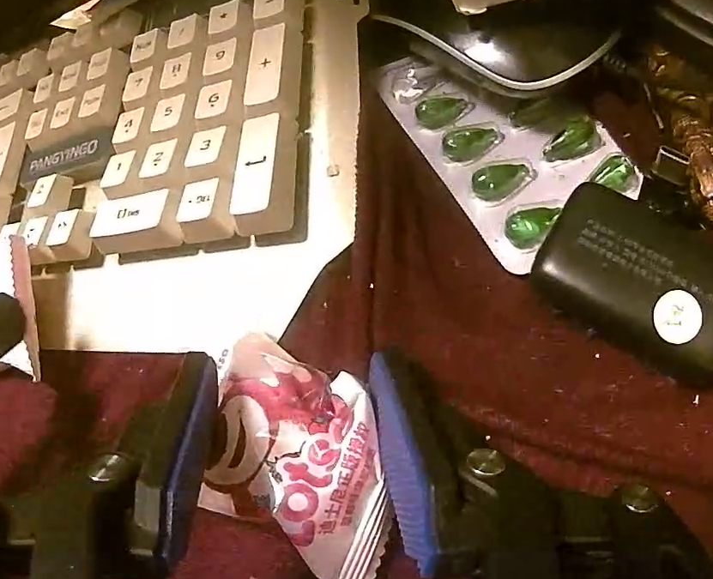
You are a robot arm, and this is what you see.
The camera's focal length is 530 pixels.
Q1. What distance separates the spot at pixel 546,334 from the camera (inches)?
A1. 4.6 in

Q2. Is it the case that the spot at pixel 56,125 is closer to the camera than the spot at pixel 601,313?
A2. no

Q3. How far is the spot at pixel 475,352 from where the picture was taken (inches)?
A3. 4.8 in

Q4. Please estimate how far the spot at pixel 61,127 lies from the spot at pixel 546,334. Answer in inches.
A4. 7.7 in

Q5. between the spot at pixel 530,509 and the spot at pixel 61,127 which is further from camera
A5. the spot at pixel 61,127

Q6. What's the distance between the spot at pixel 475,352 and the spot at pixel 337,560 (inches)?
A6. 2.2 in

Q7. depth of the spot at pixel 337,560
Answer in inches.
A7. 4.1 in

